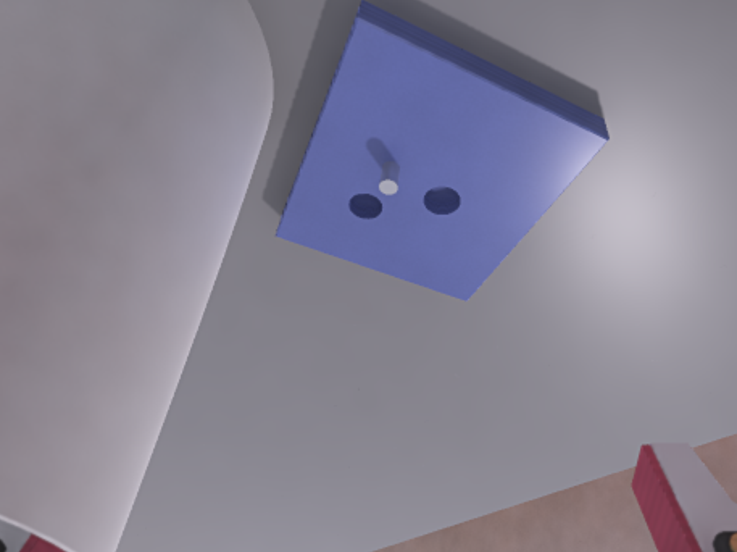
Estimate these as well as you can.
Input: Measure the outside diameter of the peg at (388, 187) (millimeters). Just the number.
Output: 5
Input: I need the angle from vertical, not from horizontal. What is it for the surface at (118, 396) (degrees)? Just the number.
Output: 0
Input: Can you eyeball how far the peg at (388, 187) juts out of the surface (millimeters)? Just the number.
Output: 9
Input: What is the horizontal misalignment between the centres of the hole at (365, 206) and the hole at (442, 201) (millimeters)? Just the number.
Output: 24
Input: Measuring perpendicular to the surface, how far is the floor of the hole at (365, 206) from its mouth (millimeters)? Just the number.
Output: 6
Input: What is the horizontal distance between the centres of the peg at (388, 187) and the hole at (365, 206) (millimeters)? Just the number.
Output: 18
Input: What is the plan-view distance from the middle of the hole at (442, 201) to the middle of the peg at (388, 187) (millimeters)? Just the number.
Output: 19
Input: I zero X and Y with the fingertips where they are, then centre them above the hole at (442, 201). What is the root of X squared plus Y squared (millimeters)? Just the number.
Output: 16
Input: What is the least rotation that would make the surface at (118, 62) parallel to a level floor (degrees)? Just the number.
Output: 89
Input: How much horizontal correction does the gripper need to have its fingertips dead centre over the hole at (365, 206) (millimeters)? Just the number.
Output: 19
